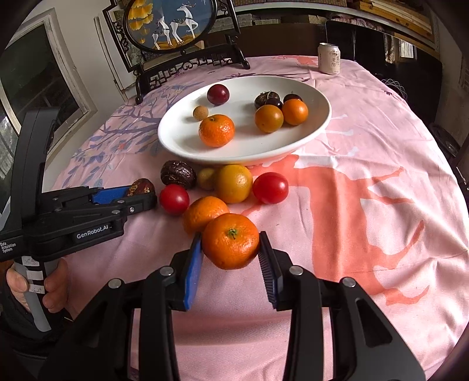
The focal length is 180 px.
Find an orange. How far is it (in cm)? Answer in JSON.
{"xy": [230, 238], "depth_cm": 10.4}
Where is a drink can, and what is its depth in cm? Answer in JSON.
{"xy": [328, 52], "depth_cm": 31.5}
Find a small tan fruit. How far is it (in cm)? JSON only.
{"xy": [201, 111], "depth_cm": 26.4}
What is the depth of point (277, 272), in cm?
7.5
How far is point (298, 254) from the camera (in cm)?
13.4
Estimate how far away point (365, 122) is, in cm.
21.1
